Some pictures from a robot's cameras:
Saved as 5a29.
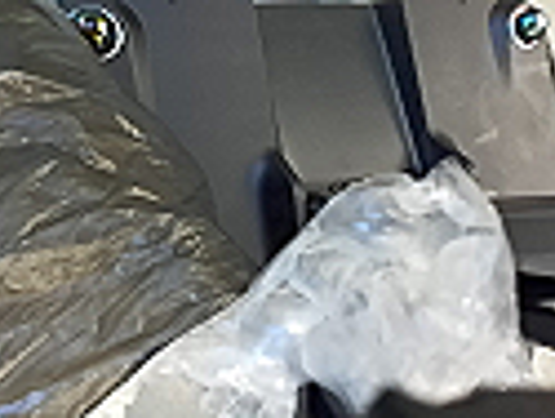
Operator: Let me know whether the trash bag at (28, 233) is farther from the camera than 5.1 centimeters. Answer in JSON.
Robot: {"value": true}
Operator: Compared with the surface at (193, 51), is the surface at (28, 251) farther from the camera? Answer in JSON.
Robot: {"value": false}
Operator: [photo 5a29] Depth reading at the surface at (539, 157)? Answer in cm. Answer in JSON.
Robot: {"value_cm": 54.8}
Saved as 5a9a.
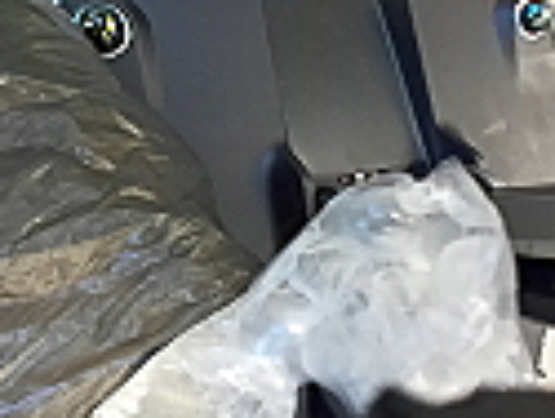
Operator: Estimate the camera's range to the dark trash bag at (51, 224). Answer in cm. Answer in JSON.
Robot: {"value_cm": 12.5}
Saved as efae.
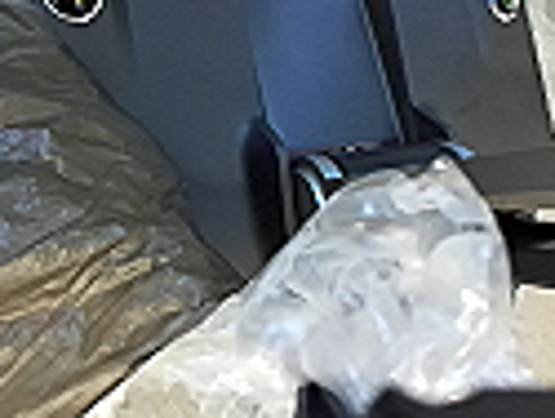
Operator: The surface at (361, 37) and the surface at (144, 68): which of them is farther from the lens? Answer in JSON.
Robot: {"value": "surface at (361, 37)"}
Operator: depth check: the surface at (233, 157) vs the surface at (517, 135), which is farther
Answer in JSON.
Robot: {"value": "surface at (517, 135)"}
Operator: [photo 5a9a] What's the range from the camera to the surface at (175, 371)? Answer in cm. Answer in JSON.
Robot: {"value_cm": 11.8}
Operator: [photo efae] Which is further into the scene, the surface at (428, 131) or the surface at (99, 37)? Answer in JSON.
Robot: {"value": "surface at (428, 131)"}
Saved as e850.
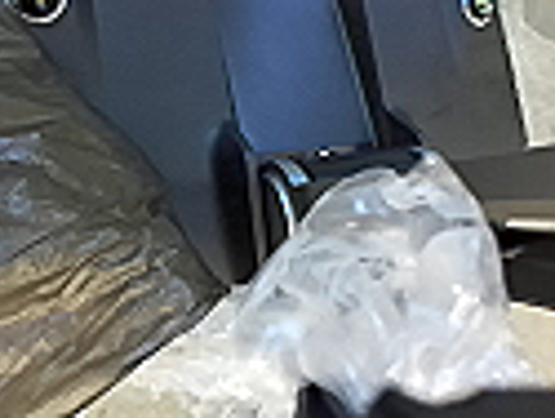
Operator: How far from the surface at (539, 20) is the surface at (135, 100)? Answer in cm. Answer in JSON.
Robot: {"value_cm": 126.8}
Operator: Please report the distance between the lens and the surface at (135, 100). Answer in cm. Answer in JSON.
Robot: {"value_cm": 39.1}
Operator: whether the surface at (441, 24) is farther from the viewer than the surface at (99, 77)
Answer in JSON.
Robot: {"value": true}
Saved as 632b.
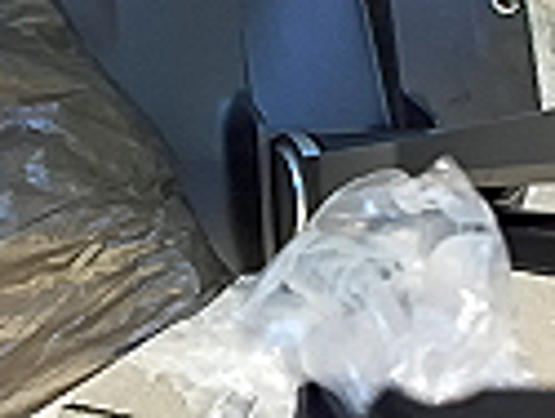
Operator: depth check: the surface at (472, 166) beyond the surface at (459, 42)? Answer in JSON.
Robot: {"value": false}
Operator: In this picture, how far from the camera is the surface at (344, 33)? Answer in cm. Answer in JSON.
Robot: {"value_cm": 52.1}
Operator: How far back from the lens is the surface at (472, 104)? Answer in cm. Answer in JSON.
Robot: {"value_cm": 54.0}
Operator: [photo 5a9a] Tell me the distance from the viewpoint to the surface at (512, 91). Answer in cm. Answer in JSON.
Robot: {"value_cm": 54.7}
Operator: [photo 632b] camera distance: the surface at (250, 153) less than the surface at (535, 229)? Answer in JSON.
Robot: {"value": false}
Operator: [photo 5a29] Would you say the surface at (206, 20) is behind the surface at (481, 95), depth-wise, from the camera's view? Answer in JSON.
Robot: {"value": false}
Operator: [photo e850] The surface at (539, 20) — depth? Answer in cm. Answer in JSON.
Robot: {"value_cm": 119.0}
